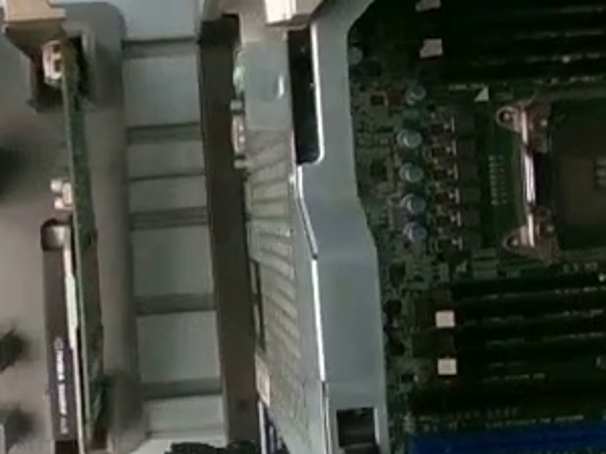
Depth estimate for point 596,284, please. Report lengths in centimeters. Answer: Somewhere near 38.4 centimeters.
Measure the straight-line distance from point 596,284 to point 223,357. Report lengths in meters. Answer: Somewhere around 0.171 meters.
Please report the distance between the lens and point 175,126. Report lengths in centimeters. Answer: 37.3 centimeters, roughly.
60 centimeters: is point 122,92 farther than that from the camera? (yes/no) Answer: no
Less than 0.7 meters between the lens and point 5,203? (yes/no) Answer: yes
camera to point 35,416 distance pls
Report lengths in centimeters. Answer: About 34.7 centimeters.
